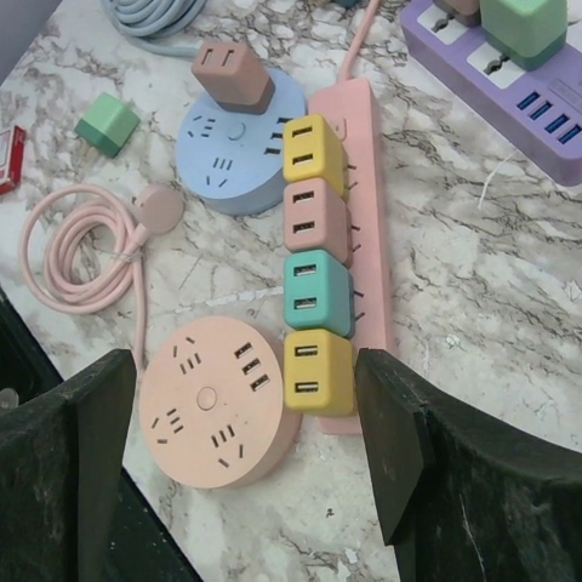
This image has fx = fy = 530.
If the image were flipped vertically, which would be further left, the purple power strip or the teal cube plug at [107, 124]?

the teal cube plug

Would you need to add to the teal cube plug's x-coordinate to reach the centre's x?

yes

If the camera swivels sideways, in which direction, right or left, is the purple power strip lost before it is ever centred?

left

